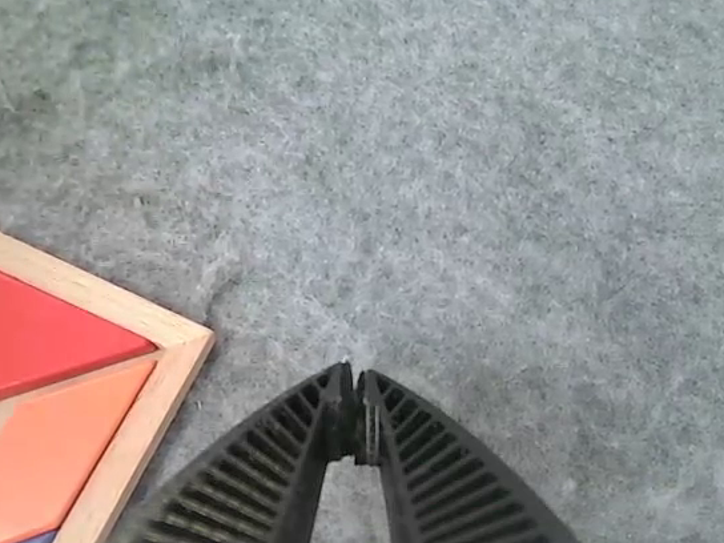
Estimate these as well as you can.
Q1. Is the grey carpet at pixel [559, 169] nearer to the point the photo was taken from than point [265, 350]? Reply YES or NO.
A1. NO

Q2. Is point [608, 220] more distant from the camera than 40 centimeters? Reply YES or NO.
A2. NO

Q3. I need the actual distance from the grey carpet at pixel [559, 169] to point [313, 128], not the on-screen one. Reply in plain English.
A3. 9.3 centimeters

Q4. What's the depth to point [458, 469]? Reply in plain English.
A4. The depth is 9.7 centimeters.

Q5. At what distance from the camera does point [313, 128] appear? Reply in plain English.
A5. Roughly 21.6 centimeters.

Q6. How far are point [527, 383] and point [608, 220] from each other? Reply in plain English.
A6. Around 7.2 centimeters, point to point.

